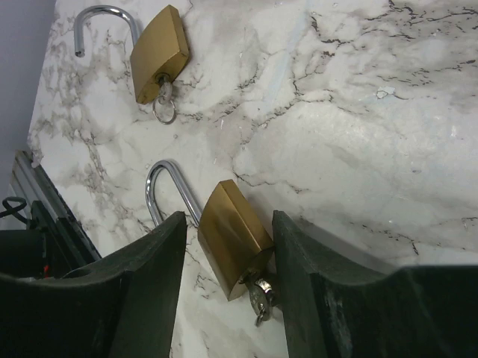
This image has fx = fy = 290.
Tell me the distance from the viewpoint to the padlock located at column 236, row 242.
It's about 15 centimeters away.
